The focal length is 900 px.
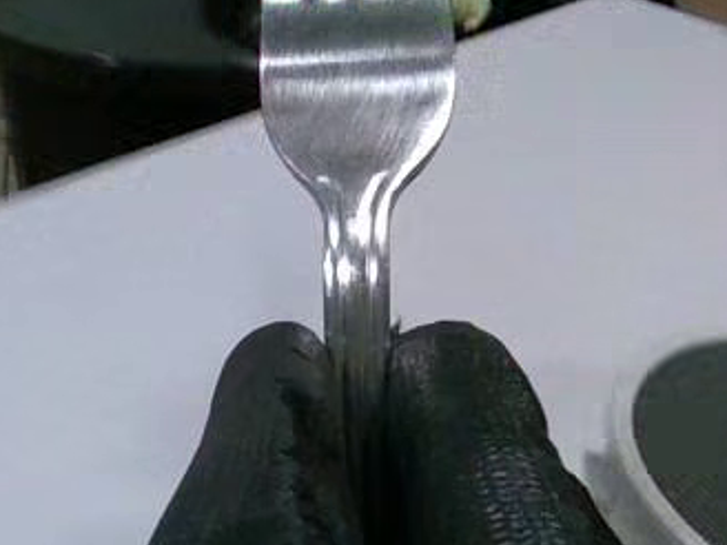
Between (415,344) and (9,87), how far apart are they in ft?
3.16

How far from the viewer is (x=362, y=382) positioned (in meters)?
0.09

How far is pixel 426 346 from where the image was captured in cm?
8.8

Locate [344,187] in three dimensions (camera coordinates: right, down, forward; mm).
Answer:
(-2, -11, 113)

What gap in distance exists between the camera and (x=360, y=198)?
111 millimetres

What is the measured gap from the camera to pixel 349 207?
11.1cm

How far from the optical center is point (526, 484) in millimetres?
66

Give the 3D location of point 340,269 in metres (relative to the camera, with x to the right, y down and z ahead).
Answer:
(-0.003, 0.000, 0.105)

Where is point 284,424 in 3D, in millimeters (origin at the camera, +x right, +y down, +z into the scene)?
(-6, 12, 71)

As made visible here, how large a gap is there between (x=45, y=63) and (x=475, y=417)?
90.9 centimetres

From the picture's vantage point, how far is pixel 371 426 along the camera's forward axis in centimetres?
8.8

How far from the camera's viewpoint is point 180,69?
0.87 meters

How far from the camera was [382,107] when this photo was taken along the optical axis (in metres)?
0.12

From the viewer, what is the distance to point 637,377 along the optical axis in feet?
0.60

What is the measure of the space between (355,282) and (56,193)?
0.947ft
